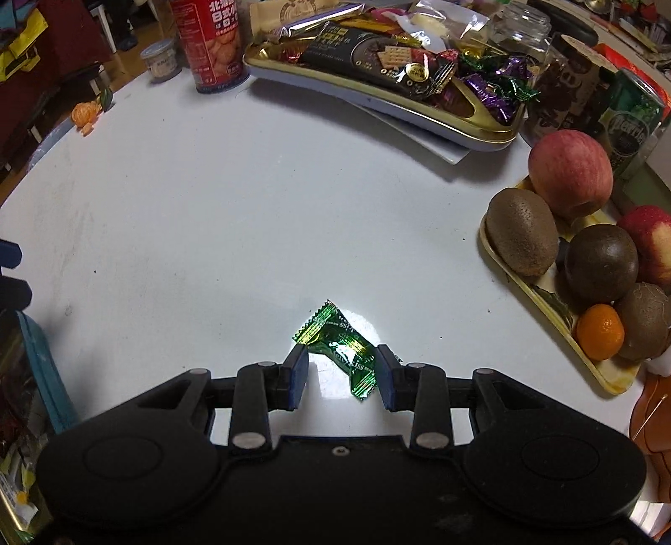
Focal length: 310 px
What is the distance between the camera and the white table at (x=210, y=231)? 9 in
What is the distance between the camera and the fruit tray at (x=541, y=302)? 7 in
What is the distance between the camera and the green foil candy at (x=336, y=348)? 7 in
